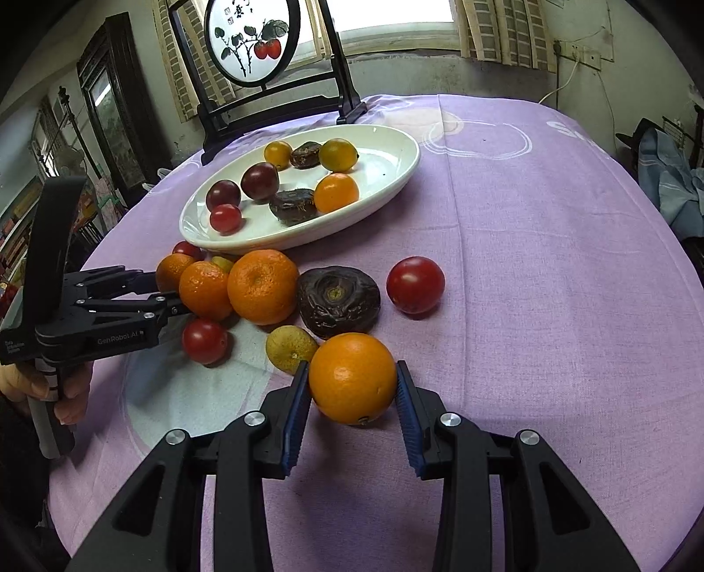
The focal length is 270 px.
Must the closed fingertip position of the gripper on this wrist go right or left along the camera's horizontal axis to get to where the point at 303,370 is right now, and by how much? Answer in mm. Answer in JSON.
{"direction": "left", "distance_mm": 22}

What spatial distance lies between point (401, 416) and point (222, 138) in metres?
0.695

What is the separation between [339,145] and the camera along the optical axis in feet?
0.814

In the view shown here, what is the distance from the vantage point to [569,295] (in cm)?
12.9

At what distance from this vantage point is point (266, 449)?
0.217 ft

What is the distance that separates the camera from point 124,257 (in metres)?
0.303

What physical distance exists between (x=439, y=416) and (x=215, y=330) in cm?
13.6

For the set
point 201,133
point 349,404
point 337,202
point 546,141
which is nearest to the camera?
point 349,404

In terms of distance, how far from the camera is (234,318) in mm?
179

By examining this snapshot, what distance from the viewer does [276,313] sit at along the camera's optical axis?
155 mm

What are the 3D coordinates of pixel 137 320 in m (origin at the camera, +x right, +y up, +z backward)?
(-0.123, -0.012, -0.118)

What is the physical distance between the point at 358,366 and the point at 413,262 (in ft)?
0.224

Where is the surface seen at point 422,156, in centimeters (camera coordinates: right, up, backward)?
(7.9, 16.4, -27.4)

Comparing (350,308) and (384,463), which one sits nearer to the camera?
(384,463)

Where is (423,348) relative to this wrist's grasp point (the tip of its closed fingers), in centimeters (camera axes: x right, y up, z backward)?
(3.5, 1.1, -0.9)

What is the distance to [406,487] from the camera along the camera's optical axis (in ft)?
0.312

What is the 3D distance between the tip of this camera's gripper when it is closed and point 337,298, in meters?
0.041

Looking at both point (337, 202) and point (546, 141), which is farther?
point (546, 141)

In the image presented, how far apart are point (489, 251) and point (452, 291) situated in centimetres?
4.6

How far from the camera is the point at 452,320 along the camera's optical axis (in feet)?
0.472

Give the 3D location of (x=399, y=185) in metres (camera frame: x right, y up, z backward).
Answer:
(0.034, 0.083, -0.184)

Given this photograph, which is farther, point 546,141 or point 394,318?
point 546,141

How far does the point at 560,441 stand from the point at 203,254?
29.7 cm

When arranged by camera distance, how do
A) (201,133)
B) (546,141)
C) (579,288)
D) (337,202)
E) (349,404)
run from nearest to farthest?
(349,404) < (579,288) < (337,202) < (546,141) < (201,133)

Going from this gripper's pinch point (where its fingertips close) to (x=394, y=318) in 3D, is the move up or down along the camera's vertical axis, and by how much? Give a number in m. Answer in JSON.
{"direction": "up", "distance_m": 0.026}

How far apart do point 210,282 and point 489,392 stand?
174 millimetres

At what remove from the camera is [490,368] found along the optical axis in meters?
0.120
